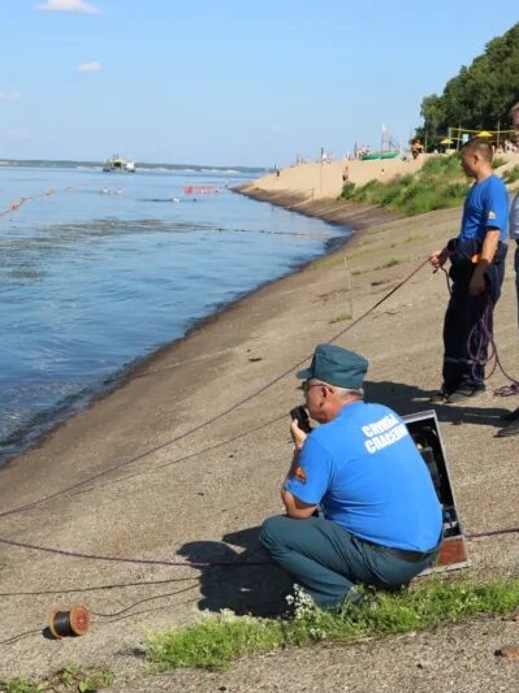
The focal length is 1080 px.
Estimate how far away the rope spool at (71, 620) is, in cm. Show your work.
Edges: (48, 622), (90, 622)
Physical size ≈ 21.9 cm
Size in pixels = 90 - 48 = 42 px
Depth = focal length * physical size / size in pixels = 1080 * 21.9 / 42 = 563.1 cm
